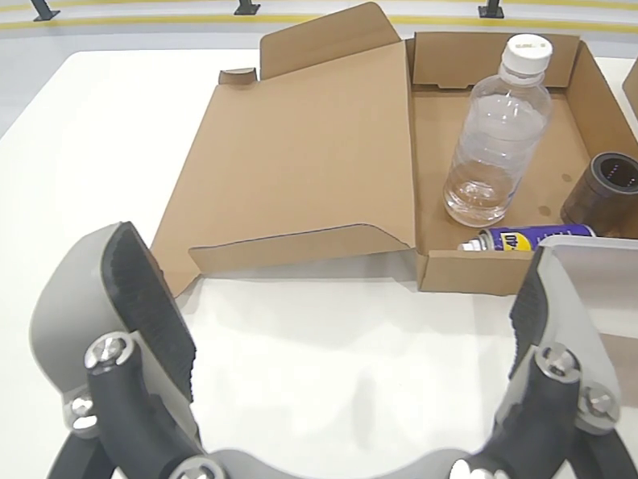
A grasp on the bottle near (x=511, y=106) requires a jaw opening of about 5.7 centimeters.
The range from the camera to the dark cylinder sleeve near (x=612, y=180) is 35.2 centimeters.
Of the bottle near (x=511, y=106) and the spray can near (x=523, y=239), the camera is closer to the bottle.
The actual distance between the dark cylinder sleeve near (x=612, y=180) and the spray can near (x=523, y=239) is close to 11.4 centimeters.
